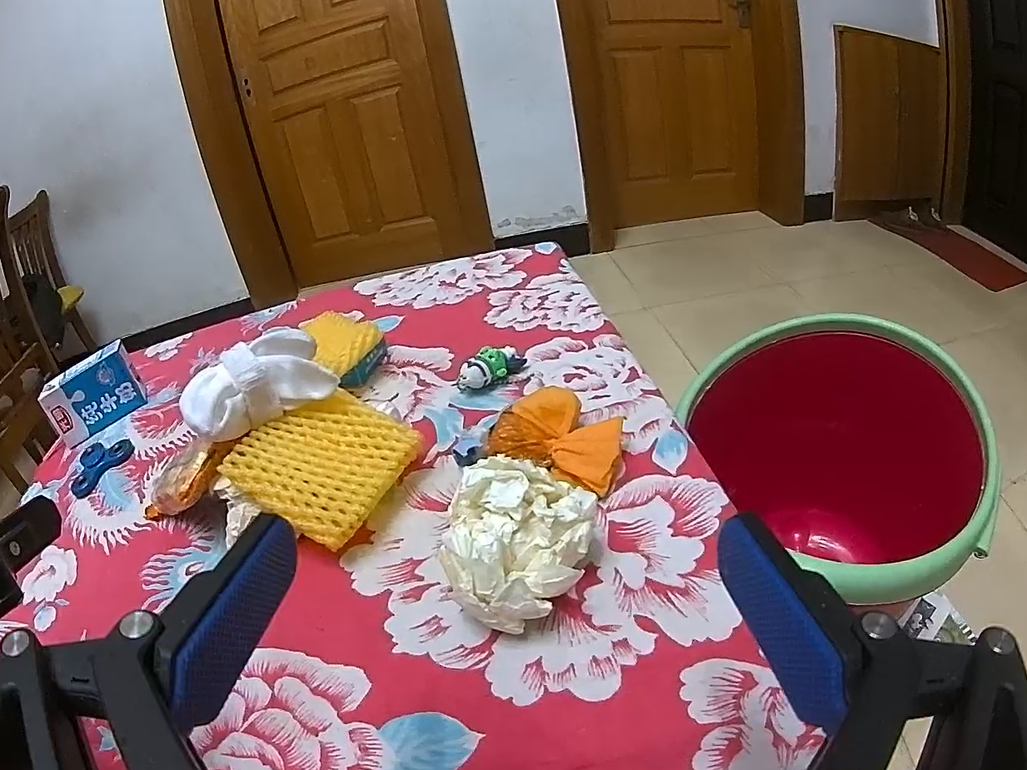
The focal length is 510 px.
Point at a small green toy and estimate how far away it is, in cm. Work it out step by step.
Location: (491, 366)
Edges: (458, 390), (514, 350)
Span in the image = √((514 - 458)² + (390 - 350)²) = 69 px
True span ≈ 4.7 cm
Depth = focal length × true span / span in the image = 510 × 4.7 / 69 = 34.7 cm
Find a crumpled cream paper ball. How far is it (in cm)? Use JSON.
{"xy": [520, 547], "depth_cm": 19.1}
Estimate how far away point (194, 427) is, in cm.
22.9
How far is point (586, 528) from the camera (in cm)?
19.5
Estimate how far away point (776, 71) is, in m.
1.592
